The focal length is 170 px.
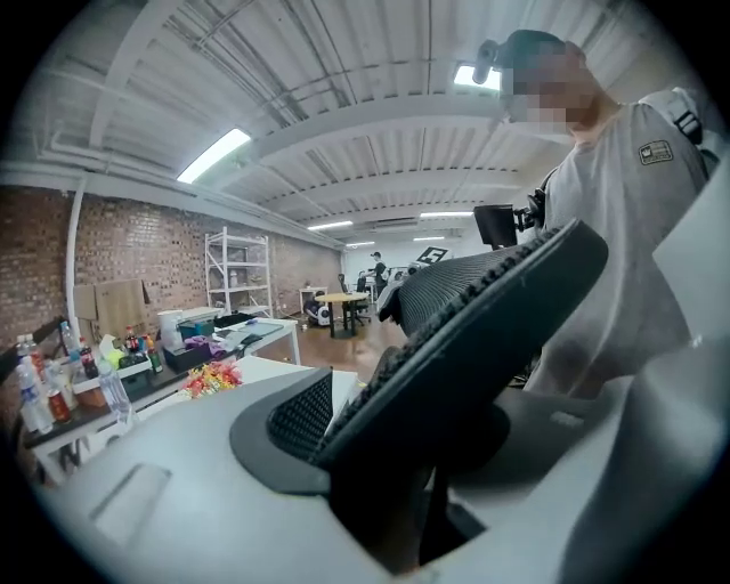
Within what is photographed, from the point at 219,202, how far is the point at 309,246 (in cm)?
266.3

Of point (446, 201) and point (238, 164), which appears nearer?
point (238, 164)

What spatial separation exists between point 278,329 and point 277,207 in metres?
3.27

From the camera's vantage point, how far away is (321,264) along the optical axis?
4.78m

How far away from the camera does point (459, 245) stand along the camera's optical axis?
163.30 inches

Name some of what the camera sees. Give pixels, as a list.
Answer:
- backrest [479, 332]

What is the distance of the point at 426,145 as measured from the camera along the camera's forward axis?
192.8 cm

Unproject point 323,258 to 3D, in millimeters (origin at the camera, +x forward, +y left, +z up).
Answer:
(4735, 1214, 890)

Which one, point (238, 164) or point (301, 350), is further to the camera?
point (301, 350)

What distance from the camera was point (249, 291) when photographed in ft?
10.32

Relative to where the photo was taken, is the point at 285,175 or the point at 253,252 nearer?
the point at 285,175

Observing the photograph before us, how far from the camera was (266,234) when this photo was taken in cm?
362.7

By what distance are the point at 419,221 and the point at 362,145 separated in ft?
8.69

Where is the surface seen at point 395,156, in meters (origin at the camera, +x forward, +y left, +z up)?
(2.232, -0.437, 2.031)

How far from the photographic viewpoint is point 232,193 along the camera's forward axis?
2607 millimetres

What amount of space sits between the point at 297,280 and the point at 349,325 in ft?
7.54

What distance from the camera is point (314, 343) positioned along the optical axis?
2677mm

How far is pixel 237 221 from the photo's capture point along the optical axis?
9.010 ft
